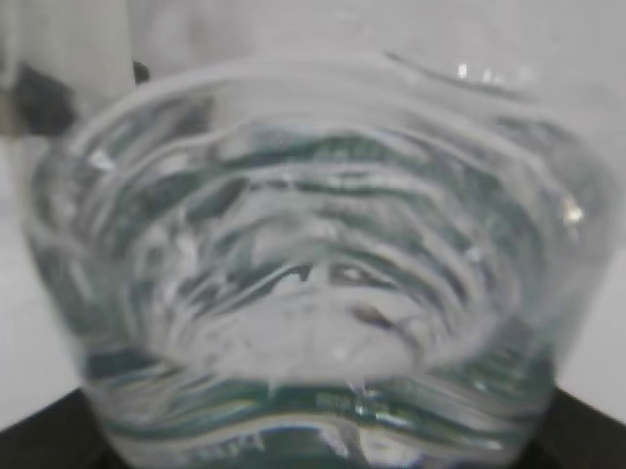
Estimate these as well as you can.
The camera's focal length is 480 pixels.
How far does the camera sit from the point at (608, 284)? (in millimetres)
Answer: About 382 mm from the camera.
Can you estimate how far the point at (608, 284) is from the point at (592, 329)? (in millimetres)
Answer: 55 mm or so.
What is the depth value of the point at (592, 329)? (in millimetres)
Answer: Approximately 347 mm.
